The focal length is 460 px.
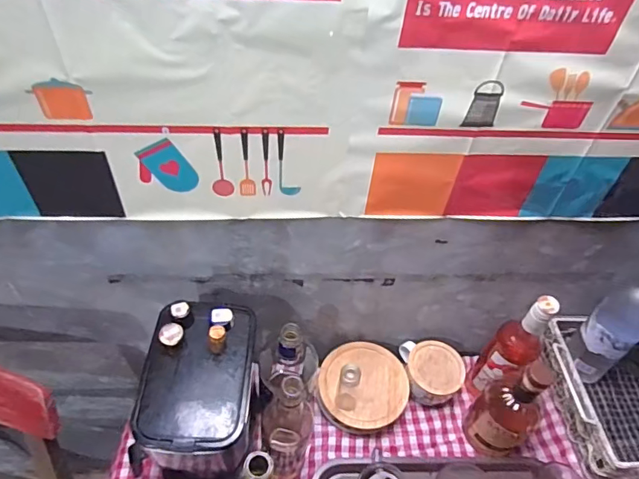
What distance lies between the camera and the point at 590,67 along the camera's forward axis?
0.481 metres

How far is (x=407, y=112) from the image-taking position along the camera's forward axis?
1.679ft

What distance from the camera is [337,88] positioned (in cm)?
48.8

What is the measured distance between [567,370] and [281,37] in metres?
0.682

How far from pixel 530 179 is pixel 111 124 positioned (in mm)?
504

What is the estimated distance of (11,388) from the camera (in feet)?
2.047

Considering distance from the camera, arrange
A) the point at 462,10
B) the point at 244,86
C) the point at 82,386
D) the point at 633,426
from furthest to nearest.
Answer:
the point at 82,386 > the point at 633,426 > the point at 244,86 > the point at 462,10

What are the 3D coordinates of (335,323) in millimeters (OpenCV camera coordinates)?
(28, 149, 830)

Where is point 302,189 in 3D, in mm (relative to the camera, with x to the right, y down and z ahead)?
(-21, -62, 584)

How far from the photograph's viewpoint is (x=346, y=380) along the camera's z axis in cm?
71.6

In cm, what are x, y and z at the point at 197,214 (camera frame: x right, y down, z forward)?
(-15.9, -3.2, 60.1)

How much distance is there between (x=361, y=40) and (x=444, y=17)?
7.8cm

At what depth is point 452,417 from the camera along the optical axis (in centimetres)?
82.5

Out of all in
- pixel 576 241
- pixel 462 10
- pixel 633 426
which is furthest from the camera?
pixel 633 426

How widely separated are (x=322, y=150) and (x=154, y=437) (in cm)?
38.7

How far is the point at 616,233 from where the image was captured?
68.8 centimetres

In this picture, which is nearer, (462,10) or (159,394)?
(462,10)

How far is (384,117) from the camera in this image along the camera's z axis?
51.5 centimetres

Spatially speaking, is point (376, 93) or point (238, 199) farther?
point (238, 199)

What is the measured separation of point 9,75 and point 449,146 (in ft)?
1.536

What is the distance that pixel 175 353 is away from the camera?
597 millimetres

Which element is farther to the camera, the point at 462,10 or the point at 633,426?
the point at 633,426

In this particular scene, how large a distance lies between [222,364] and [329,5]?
43.6cm
